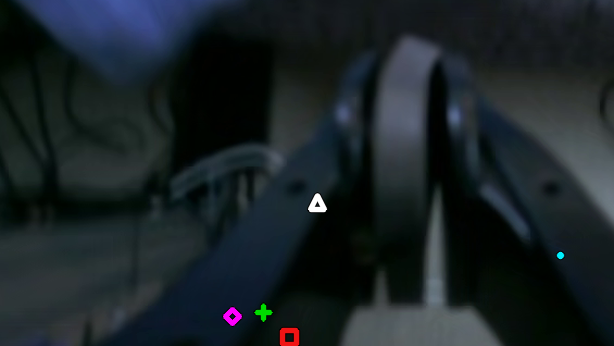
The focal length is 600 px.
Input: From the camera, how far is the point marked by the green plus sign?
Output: The depth is 6.6 cm.
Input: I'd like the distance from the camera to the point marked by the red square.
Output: It's roughly 7.5 cm from the lens.
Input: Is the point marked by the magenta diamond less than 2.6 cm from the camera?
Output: No.
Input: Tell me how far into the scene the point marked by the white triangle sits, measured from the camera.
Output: Depth: 8.3 cm.
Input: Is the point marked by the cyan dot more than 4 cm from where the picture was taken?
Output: Yes.
